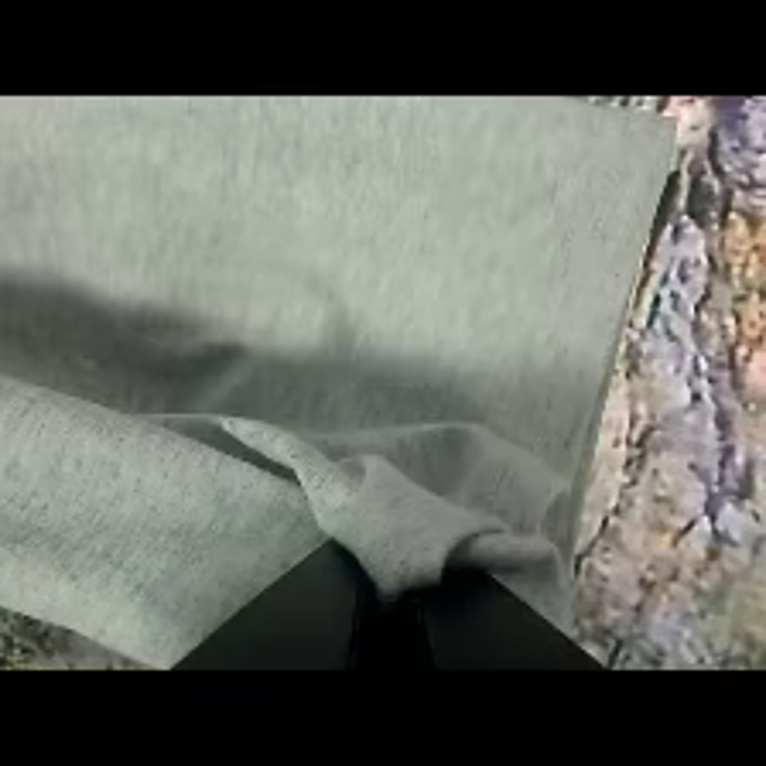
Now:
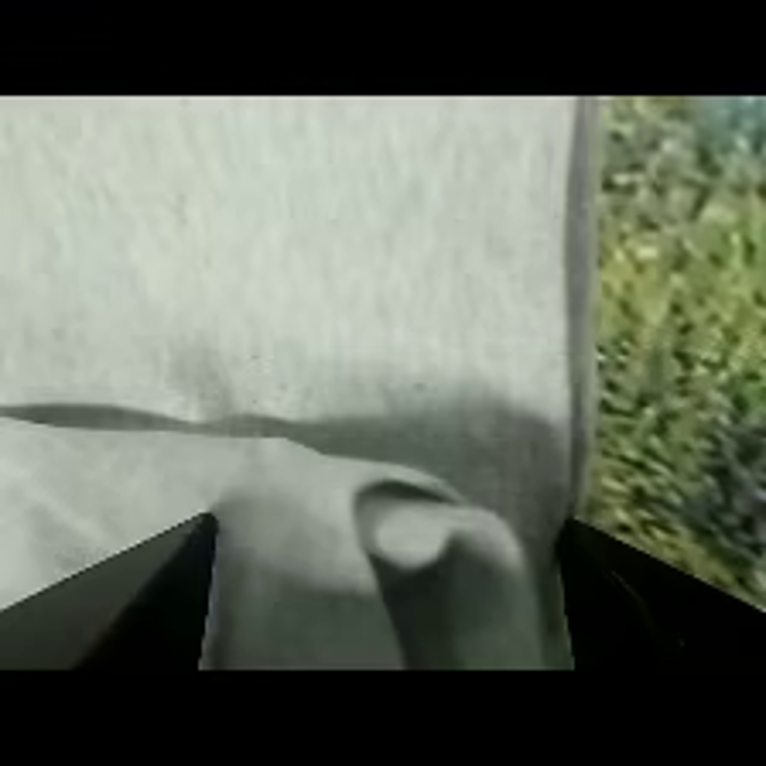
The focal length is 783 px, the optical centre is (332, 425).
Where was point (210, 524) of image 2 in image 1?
on the gripper
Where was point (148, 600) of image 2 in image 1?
on the gripper
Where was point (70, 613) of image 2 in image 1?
on the gripper
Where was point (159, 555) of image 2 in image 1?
on the gripper
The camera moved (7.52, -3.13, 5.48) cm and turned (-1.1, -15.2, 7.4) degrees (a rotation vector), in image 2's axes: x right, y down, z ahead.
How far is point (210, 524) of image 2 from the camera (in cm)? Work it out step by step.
Same point in image 1: it moves with the camera, so can't triangulate
Estimated depth: about 15.4 cm
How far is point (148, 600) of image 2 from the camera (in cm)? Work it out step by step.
Same point in image 1: it moves with the camera, so can't triangulate
Estimated depth: about 11.8 cm
